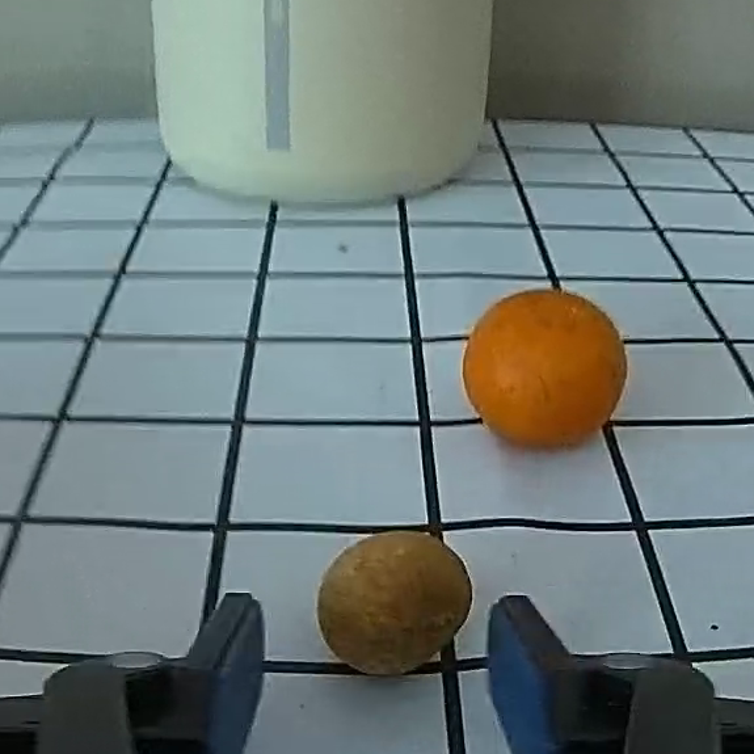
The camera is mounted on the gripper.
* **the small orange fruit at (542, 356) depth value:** 22.3 cm
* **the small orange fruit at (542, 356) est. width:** 3.9 cm
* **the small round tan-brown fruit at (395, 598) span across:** 2.7 cm
